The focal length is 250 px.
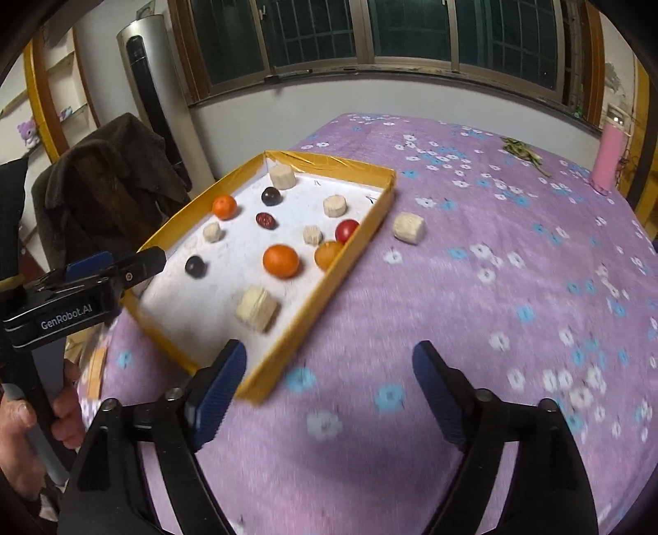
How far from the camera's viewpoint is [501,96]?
0.753 meters

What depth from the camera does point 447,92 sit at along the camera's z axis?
87.8 centimetres

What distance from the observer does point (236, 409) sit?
17.1cm

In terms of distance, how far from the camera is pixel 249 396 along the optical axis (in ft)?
0.505

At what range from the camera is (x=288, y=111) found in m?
1.291

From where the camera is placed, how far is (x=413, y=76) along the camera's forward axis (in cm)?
89.1

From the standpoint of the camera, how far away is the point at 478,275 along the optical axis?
224 mm

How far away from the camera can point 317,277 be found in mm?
248

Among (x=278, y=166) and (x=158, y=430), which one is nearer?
(x=158, y=430)

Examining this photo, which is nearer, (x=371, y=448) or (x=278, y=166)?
(x=371, y=448)

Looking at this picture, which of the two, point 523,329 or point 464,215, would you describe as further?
point 464,215

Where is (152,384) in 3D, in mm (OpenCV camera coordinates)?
(-169, 106, 185)

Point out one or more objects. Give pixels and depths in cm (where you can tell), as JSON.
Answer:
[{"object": "pink cylinder", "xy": [609, 165]}, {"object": "dark coat", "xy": [119, 165]}, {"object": "red tomato", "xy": [346, 231]}, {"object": "amber fruit", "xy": [328, 253]}, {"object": "dried sprig", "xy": [522, 150], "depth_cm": 39.0}, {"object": "red date", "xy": [266, 220], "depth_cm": 29.6}]

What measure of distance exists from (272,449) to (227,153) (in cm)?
203.3

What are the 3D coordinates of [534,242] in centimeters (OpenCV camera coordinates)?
(26.2, -4.0, 23.9)

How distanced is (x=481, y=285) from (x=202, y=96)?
209.9 centimetres

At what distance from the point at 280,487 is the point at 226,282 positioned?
0.202 meters

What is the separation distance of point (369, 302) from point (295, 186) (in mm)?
229
